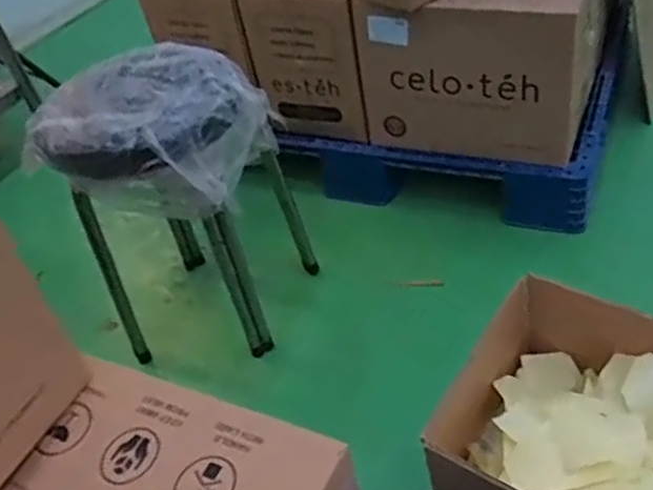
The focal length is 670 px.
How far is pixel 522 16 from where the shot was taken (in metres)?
1.176

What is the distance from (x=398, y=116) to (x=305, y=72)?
22.9 centimetres

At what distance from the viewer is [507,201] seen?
1.453 metres

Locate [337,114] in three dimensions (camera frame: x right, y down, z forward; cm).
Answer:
(2.7, -29.8, 152.3)

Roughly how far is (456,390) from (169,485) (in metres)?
0.344

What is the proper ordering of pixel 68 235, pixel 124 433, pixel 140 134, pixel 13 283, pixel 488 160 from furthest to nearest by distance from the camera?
pixel 68 235 → pixel 488 160 → pixel 140 134 → pixel 124 433 → pixel 13 283

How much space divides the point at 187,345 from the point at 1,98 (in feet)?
3.282

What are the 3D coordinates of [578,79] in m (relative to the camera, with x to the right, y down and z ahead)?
(0.492, -0.324, 1.256)

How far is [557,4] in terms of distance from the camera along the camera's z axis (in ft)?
4.033

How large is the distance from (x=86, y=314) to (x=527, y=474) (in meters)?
1.216

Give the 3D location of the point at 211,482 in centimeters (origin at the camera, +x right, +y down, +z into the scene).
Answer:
(-9.4, 19.9, 58.4)

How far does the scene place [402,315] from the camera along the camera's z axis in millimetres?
1358

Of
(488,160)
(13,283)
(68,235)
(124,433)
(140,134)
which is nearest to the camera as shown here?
(13,283)

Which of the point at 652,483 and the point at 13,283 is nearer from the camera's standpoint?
the point at 13,283

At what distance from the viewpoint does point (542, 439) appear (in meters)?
0.715

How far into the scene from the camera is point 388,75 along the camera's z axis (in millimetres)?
1407

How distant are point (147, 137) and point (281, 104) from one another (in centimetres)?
63.4

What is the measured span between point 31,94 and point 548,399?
1.709 m

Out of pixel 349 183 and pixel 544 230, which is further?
pixel 349 183

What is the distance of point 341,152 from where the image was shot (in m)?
1.555

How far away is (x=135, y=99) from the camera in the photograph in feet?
3.511

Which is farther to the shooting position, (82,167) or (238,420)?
(82,167)

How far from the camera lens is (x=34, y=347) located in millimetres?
607
